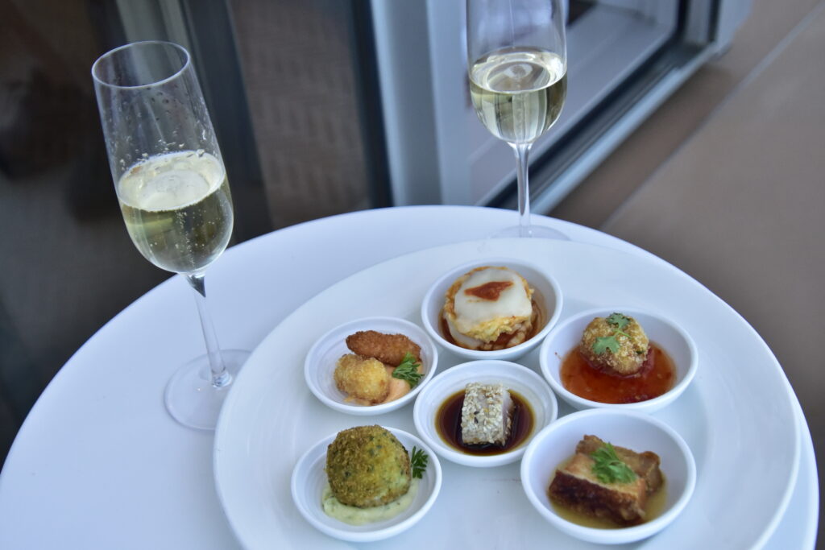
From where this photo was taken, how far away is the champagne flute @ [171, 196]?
0.669 m

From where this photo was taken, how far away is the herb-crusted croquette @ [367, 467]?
0.631 m

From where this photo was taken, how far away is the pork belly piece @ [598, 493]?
0.618 m

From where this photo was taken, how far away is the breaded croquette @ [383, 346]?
0.723 m

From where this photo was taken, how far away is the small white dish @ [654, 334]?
0.721 m

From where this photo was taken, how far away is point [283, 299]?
0.816 m

